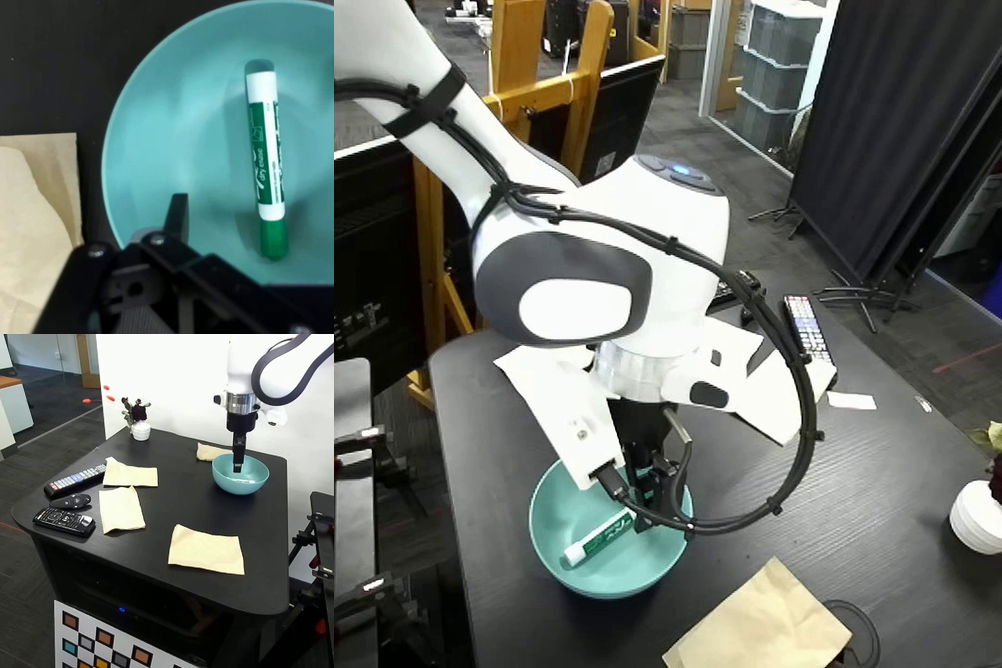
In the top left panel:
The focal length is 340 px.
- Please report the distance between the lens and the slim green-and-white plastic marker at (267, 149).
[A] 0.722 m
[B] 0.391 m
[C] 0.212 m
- C
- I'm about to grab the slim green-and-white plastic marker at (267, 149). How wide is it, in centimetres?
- 1.8 cm
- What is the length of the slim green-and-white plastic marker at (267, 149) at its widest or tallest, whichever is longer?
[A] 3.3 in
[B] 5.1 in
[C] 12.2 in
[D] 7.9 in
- B
